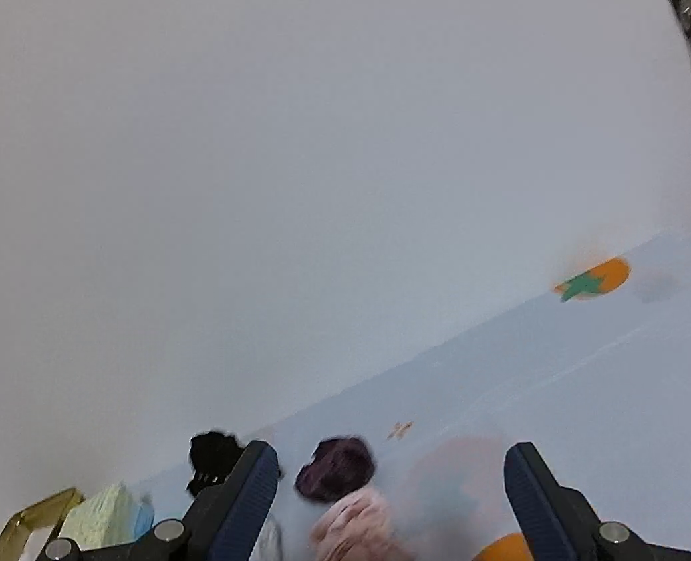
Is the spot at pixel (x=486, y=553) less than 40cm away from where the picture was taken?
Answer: yes
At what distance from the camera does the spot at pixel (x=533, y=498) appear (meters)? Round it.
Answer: The spot at pixel (x=533, y=498) sits about 0.08m away.
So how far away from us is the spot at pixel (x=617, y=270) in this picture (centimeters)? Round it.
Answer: Somewhere near 35cm.
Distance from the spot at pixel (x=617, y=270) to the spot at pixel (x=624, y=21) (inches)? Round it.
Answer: About 12in apart.
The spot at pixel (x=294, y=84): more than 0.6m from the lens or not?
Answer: no
